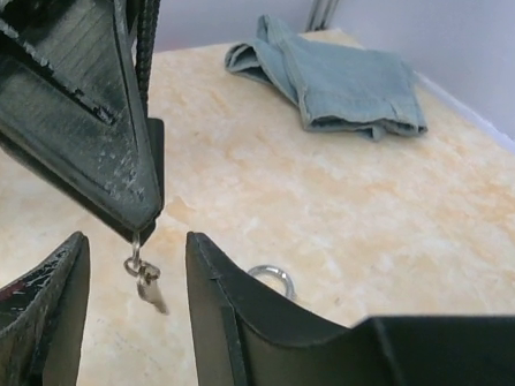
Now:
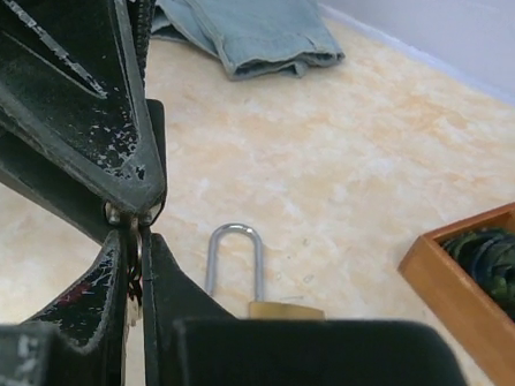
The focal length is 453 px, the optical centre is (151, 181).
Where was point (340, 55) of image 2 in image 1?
[422, 128]
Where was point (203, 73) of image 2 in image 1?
[280, 117]
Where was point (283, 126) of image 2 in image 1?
[346, 185]
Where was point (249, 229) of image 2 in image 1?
[284, 275]
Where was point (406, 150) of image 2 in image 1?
[468, 237]
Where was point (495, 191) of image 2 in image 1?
out of view
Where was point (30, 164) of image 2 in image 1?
moved
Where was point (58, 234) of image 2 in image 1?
[109, 235]
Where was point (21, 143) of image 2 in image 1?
moved
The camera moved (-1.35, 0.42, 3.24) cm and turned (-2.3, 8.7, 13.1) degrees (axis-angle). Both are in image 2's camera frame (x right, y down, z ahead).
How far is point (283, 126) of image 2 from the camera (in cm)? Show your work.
Match in image 1: (346, 185)
Lens distortion: small
With the camera's turn undone = (346, 185) rotated by (2.3, -8.7, -13.1) degrees = (264, 133)
Shift in x = 264 - 283 = -19 px
Pixels from centre = 264 - 151 = 113 px
Depth = (focal length * move right - pixels from centre * move ahead) / shift = (453 * (-1.35) - 113 * 3.24) / (-19) = (-611.55 - 366.12) / (-19) = -977.67 / (-19) = 51.5 cm
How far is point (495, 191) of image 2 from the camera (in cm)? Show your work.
Match in image 1: out of view, so can't triangulate
Depth by eye: about 44.6 cm
